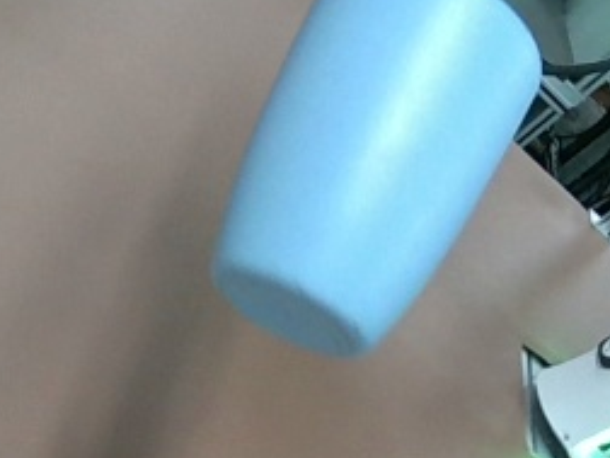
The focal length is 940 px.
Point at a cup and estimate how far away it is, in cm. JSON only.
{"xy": [376, 156], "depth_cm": 27.7}
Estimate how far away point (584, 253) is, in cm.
155.1
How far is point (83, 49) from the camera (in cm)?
90.4
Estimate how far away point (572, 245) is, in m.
1.529
